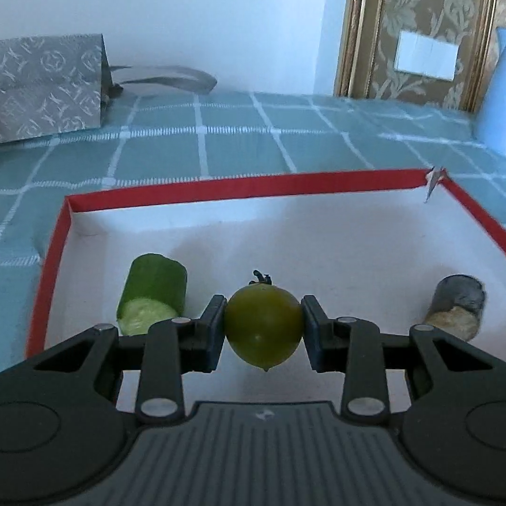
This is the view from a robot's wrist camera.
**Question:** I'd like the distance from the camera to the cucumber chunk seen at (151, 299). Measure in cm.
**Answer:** Maybe 15.6 cm.

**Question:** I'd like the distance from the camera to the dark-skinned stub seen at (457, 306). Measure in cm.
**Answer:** Maybe 17.2 cm.

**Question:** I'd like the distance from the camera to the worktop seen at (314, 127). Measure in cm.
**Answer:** Maybe 45.2 cm.

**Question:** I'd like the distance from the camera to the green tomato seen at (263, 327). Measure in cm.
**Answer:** Maybe 12.5 cm.

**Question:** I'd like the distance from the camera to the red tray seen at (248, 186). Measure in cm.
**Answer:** Maybe 25.9 cm.

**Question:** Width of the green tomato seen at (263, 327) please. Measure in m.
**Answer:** It's about 0.033 m across.

